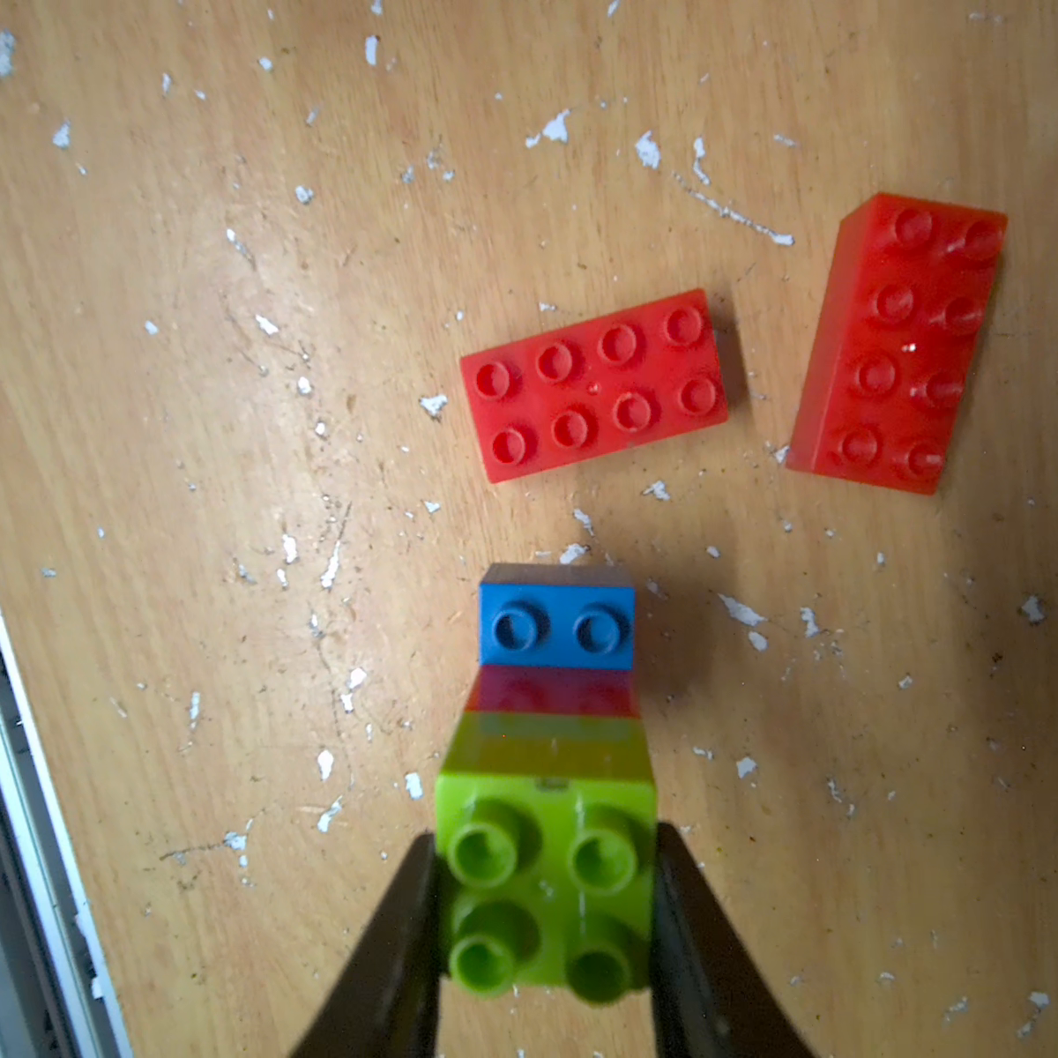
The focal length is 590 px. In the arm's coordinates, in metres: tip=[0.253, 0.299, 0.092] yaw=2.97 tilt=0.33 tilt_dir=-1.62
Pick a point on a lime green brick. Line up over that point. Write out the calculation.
Lime green brick: pixel (547, 784)
Going straight down, the gripper lands at: (529, 862)
Gap right in the image ≈ 0.003 m
Gap up in the image ≈ 0.020 m
Image right, in the arm's axes = (cos(yaw), sin(yaw)) = (cos(2.97), sin(2.97)) = (-0.985, 0.171)
Image up, in the arm's axes = (-sin(yaw), cos(yaw)) = (-0.171, -0.985)
Move = gap right × image right + gap up × image up = 0.003 × (-0.985, 0.171) + 0.020 × (-0.171, -0.985) = (-0.006, -0.019) m
Target = tip + move = (0.253, 0.299) + (-0.006, -0.019) = (0.247, 0.280) m
Distance to move = √((-0.006)² + (-0.019)²) = 0.01992 m
Lined up before the move (within 0.02 m)? 0.01992 < 0.02, so yes
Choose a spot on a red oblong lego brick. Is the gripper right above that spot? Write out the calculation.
Red oblong lego brick: pixel (612, 383)
Going straight down, the gripper lands at: (529, 862)
Gap right in the image ≈ 0.017 m
Gap up in the image ≈ 0.075 m
Image right, in the arm's axes = (cos(yaw), sin(yaw)) = (cos(2.97), sin(2.97)) = (-0.985, 0.171)
Image up, in the arm's axes = (-sin(yaw), cos(yaw)) = (-0.171, -0.985)
Move = gap right × image right + gap up × image up = 0.017 × (-0.985, 0.171) + 0.075 × (-0.171, -0.985) = (-0.030, -0.071) m
Target = tip + move = (0.253, 0.299) + (-0.030, -0.071) = (0.223, 0.228) m
Distance to move = √((-0.030)² + (-0.071)²) = 0.077 m
Lined up (within 0.02 m)? 0.077 ≥ 0.02, so no
